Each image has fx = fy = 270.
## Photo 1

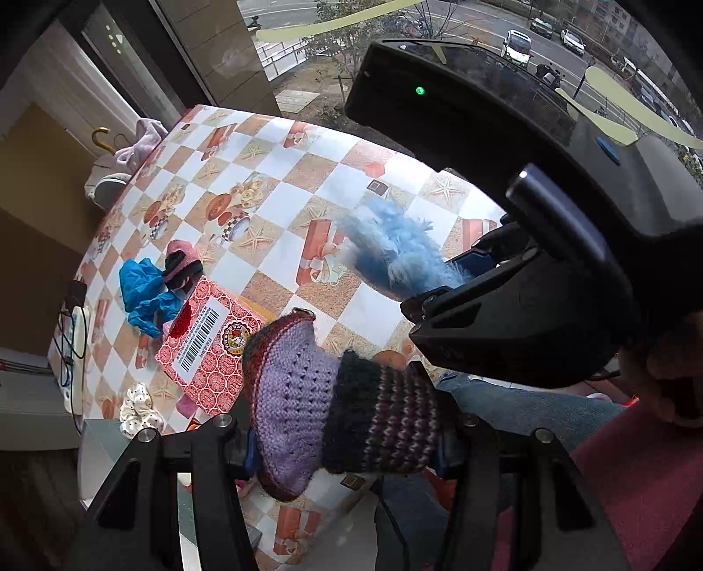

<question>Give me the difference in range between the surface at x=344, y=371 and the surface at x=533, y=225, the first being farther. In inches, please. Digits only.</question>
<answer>1.6</answer>
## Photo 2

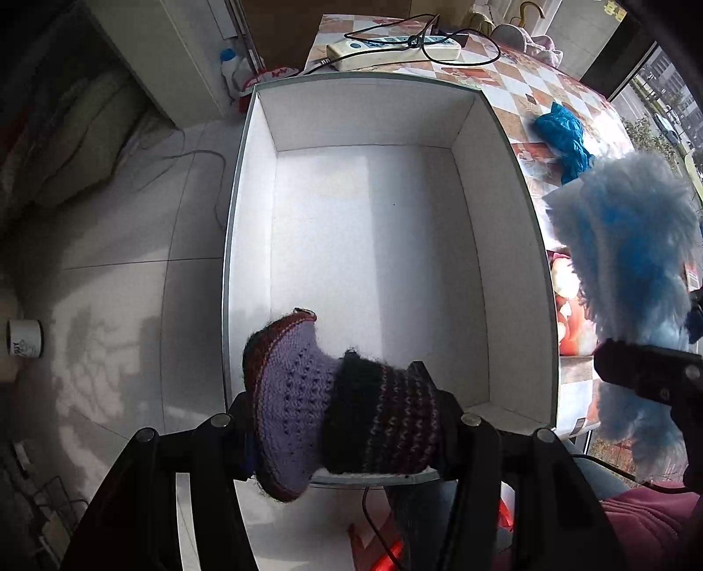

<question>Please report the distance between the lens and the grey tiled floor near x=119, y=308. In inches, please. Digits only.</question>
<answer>32.0</answer>
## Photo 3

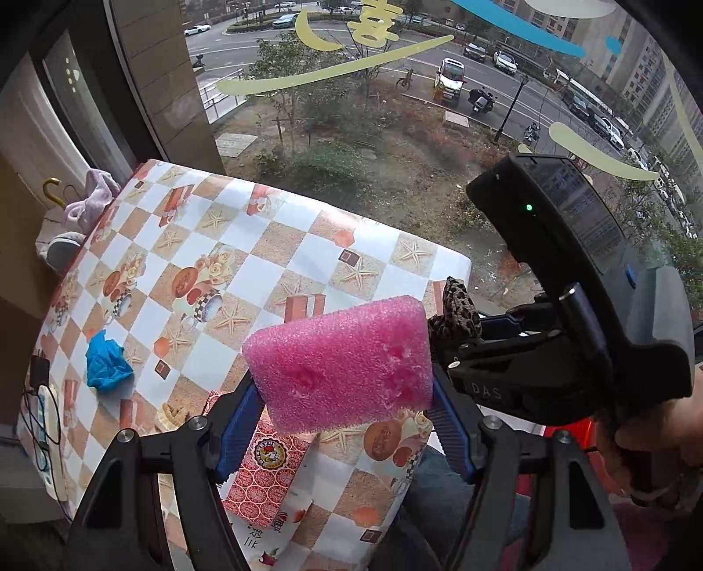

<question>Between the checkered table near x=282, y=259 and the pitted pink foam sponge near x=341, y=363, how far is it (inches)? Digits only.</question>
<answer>12.0</answer>
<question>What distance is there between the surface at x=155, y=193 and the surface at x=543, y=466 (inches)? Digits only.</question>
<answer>25.2</answer>
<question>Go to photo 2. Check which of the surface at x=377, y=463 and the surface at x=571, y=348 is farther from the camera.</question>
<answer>surface at x=571, y=348</answer>
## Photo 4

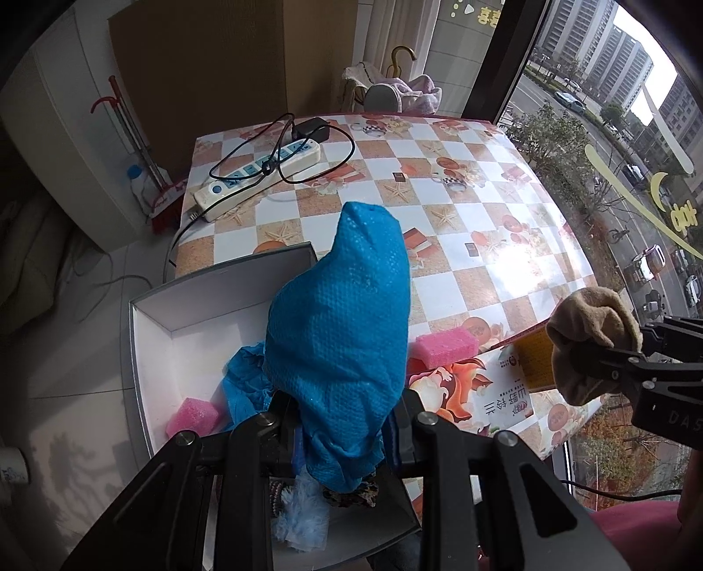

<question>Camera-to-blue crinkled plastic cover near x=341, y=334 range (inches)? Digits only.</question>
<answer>2.9</answer>
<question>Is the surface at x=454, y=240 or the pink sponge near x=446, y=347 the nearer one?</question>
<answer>pink sponge near x=446, y=347</answer>
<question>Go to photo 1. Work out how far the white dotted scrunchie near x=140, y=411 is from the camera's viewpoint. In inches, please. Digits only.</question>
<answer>11.5</answer>
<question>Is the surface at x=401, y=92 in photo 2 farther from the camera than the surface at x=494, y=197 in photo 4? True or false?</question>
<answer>false</answer>
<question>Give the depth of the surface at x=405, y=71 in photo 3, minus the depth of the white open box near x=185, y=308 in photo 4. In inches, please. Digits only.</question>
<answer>28.3</answer>
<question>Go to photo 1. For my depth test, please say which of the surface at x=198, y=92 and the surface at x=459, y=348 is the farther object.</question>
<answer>surface at x=198, y=92</answer>
